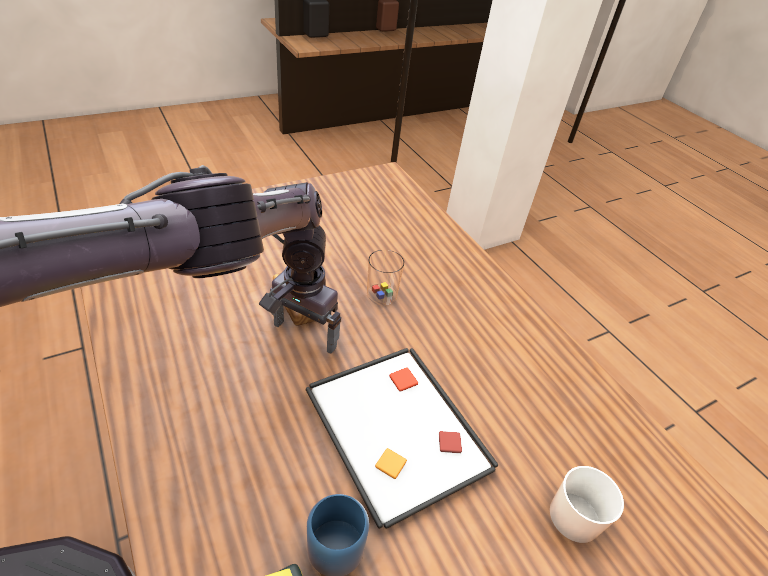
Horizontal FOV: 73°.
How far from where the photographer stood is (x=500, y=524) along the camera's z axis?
77.0cm

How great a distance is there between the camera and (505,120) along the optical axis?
212.8 cm

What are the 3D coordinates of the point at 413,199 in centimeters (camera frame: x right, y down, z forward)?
(7.8, -23.4, 138.3)

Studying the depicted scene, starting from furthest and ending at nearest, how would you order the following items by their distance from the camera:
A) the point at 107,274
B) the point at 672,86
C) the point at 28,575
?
1. the point at 672,86
2. the point at 28,575
3. the point at 107,274

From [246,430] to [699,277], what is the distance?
8.241ft

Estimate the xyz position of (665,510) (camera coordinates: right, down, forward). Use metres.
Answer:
(0.438, 0.346, 0.812)

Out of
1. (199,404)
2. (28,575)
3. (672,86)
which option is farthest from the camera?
(672,86)

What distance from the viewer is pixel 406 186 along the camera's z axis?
4.680 ft

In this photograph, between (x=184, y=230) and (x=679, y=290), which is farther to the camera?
(x=679, y=290)

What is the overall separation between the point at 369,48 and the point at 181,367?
2.442 meters

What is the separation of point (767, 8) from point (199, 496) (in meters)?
4.565

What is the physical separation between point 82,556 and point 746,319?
267.4cm

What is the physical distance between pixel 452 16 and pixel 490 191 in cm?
157.7

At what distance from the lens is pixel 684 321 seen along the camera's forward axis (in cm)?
233.7

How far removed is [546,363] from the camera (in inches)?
39.72

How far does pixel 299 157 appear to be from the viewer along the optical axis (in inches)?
119.88

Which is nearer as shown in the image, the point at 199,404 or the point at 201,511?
the point at 201,511

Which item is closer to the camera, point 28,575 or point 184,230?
point 184,230

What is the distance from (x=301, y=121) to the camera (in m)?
3.228

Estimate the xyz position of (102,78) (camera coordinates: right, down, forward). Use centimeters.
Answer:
(-165.7, -123.3, 307.2)

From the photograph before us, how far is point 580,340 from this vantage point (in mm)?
2185

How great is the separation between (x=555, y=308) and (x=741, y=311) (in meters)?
0.909

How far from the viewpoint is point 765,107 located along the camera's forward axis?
12.165 feet
